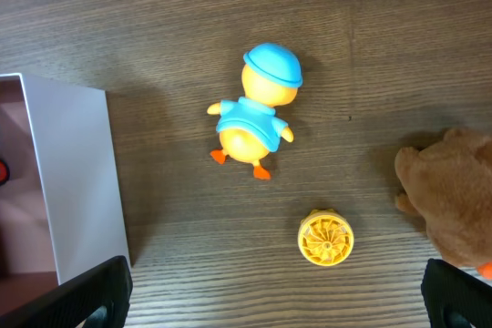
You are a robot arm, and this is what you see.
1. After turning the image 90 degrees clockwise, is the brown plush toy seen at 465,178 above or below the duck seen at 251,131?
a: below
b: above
a
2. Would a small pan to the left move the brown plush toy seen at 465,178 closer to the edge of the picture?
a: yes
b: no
a
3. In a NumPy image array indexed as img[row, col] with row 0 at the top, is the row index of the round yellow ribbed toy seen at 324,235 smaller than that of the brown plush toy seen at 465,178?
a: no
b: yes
a
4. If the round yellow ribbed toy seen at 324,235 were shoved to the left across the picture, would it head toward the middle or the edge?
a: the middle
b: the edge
a
